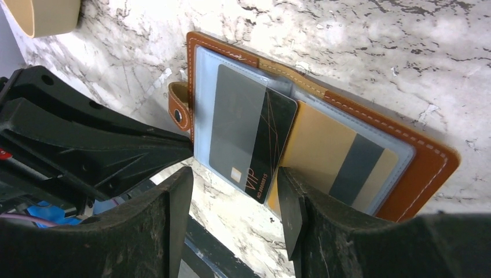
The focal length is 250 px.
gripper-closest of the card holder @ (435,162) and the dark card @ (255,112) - The dark card.
